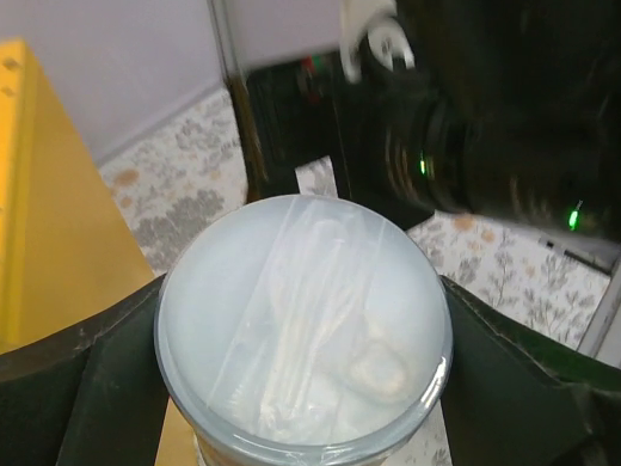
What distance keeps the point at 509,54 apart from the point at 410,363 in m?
0.081

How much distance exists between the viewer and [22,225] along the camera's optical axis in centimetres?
22.1

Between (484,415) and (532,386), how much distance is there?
0.024 metres

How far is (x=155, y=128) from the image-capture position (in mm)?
806

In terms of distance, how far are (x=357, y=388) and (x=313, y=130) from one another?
13.4 cm

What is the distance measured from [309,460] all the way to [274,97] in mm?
146

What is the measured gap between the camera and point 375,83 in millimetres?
208

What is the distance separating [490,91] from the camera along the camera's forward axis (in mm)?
124

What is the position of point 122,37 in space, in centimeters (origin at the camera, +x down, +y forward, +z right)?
(-30.2, 71.0, -29.1)

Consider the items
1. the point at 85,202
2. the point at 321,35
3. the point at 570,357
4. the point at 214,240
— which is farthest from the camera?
the point at 321,35

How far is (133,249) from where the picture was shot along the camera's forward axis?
0.467 meters

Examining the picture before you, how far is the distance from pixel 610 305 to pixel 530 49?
54.5 cm

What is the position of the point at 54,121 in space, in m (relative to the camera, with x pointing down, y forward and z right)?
(-0.079, 0.324, -0.180)

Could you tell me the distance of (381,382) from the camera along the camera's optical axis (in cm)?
11.2

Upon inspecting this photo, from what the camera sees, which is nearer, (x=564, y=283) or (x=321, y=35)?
(x=564, y=283)

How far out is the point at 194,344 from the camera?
0.371ft

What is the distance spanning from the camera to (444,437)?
0.467m

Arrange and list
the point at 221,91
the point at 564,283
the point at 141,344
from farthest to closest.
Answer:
the point at 221,91 > the point at 564,283 > the point at 141,344

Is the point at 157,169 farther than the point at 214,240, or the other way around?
the point at 157,169

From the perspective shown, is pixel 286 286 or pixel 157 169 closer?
pixel 286 286

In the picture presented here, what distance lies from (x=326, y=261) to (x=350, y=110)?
0.098m

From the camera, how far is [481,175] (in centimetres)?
16.3

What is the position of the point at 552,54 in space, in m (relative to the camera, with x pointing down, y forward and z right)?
(-0.044, 0.113, 0.060)
